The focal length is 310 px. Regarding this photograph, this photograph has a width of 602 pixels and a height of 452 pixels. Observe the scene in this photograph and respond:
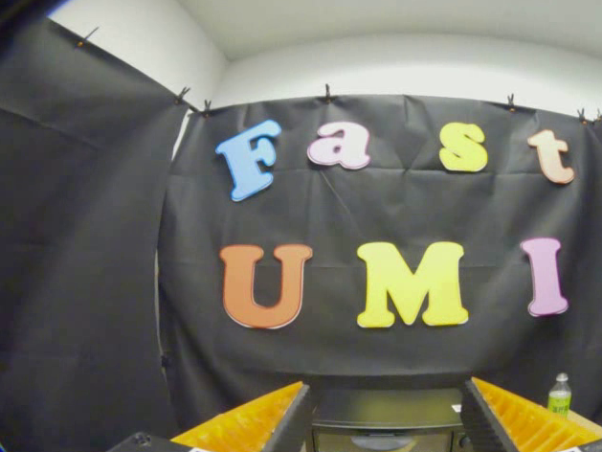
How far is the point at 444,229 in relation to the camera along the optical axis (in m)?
0.973

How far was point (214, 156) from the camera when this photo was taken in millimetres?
1295

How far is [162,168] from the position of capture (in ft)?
3.877

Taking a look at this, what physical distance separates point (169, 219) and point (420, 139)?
102.1 cm

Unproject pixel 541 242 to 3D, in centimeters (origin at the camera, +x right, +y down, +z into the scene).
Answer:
(79.4, 3.7, 82.7)

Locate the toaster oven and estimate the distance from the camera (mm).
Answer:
(390, 437), 388 mm

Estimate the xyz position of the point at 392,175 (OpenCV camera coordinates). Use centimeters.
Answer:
(32.2, -21.5, 109.2)

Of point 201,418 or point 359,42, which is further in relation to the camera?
point 359,42

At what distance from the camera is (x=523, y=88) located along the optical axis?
4.656 ft

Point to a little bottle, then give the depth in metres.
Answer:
(558, 395), 0.428 metres

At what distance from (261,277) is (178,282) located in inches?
12.40

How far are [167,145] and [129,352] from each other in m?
0.914

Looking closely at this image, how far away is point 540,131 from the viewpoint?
1031 millimetres

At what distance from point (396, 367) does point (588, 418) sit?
2.524 ft

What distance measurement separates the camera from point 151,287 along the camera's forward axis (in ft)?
3.358

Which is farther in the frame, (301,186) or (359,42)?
(359,42)

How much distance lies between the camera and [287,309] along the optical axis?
937 millimetres

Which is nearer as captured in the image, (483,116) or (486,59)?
(483,116)

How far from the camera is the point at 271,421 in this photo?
10.1 cm
